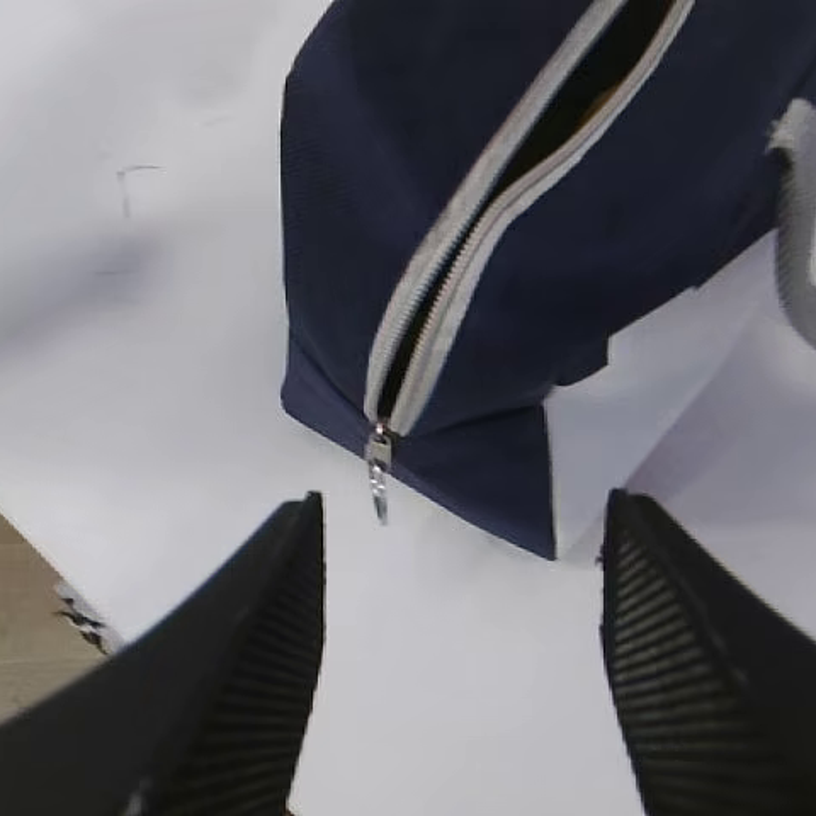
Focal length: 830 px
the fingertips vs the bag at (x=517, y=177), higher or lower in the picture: lower
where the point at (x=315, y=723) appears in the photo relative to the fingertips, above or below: below
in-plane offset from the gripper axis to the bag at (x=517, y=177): right by 0.016 m, up by 0.032 m
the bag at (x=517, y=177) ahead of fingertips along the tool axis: 0.113 m
